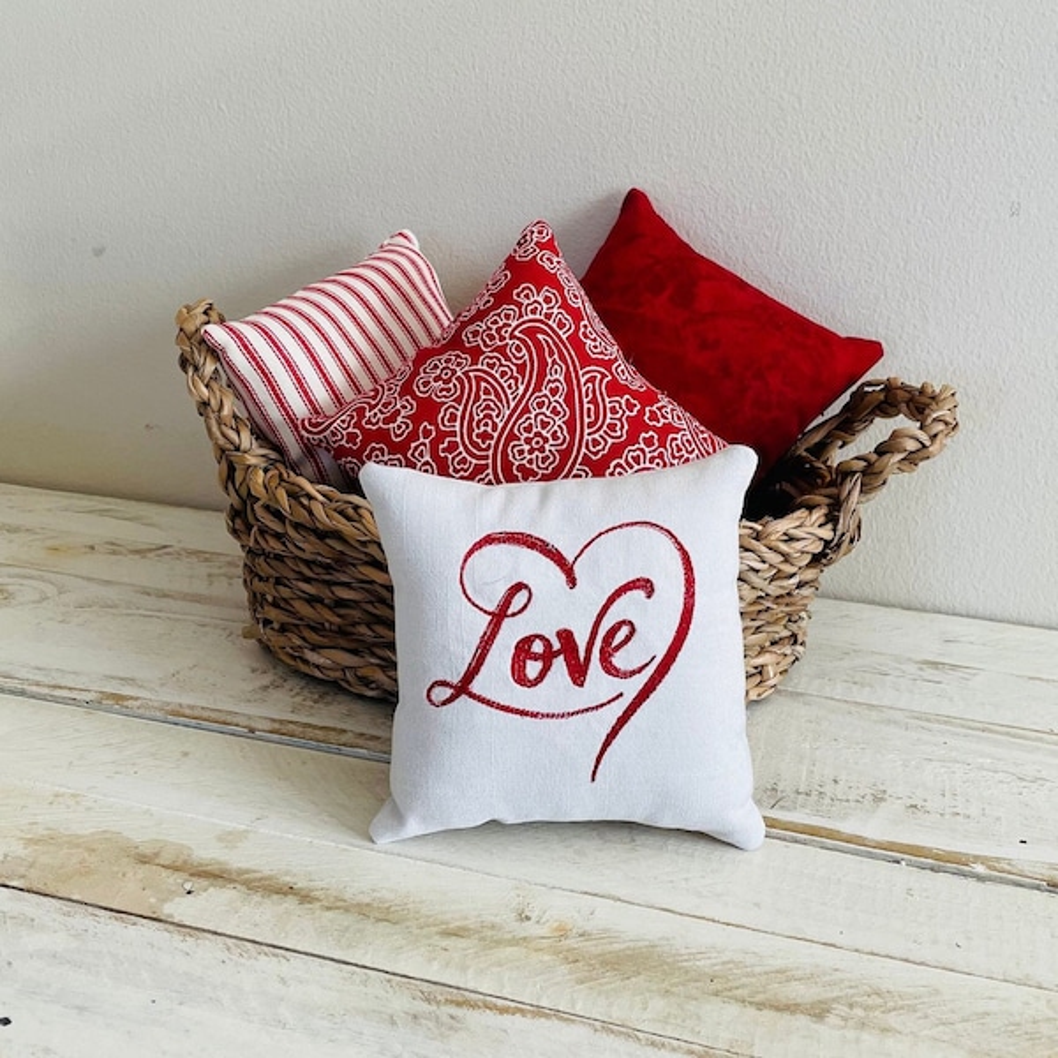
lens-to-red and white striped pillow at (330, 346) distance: 32.4 inches.
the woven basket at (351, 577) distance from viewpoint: 30.5 inches.
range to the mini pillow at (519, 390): 30.5 inches.
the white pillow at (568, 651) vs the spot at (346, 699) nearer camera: The white pillow at (568, 651).
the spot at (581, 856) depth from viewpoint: 28.7 inches.
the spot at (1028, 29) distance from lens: 32.1 inches.
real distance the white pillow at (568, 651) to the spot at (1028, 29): 13.3 inches.
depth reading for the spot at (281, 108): 36.1 inches.
